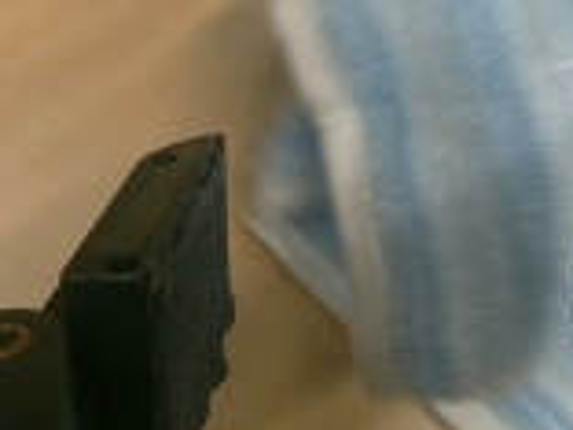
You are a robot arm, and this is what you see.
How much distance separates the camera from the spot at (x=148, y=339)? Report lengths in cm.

about 7.5cm

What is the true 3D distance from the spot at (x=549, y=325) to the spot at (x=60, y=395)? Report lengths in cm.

about 10.4cm

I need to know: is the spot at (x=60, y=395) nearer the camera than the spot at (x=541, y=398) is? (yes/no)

yes

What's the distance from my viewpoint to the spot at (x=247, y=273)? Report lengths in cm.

about 16.1cm

